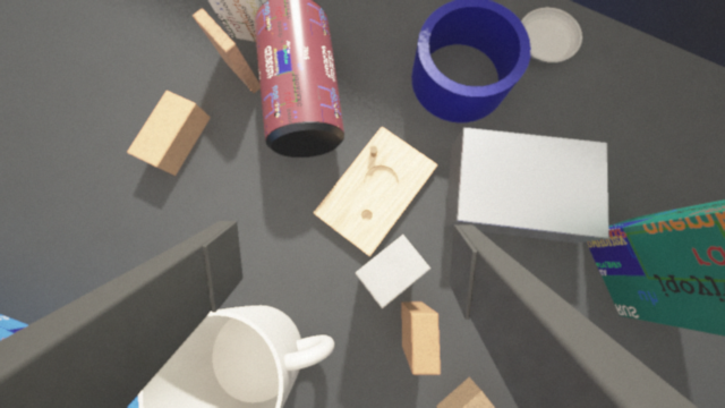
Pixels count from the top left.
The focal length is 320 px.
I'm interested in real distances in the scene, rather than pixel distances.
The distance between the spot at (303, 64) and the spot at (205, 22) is 9 centimetres.
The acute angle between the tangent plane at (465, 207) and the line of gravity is 89 deg.
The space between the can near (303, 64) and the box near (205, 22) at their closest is 1 centimetre.
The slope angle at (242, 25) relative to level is 90 deg.
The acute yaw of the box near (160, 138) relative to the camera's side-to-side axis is 64 deg.
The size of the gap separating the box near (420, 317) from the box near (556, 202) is 7 centimetres.
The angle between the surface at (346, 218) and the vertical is 90 deg.
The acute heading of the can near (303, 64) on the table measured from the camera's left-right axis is 82 deg.
